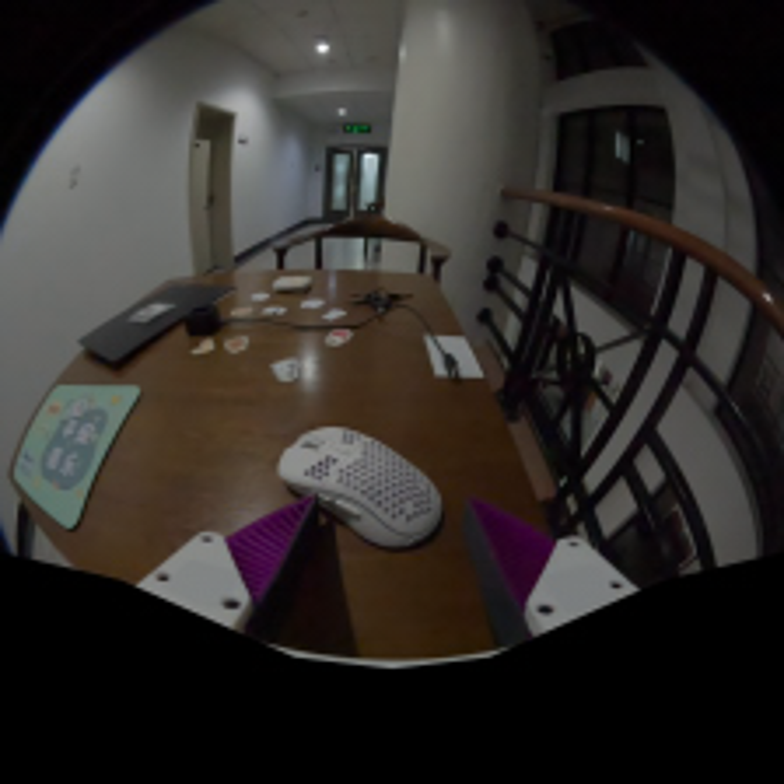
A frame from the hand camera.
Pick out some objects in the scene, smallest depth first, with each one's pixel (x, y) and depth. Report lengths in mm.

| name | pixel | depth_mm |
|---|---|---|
| white computer mouse | [351, 474] | 187 |
| playing card | [285, 369] | 337 |
| small black box | [201, 320] | 379 |
| playing card | [337, 337] | 405 |
| white paper sheet | [456, 348] | 409 |
| wooden chair | [376, 225] | 1198 |

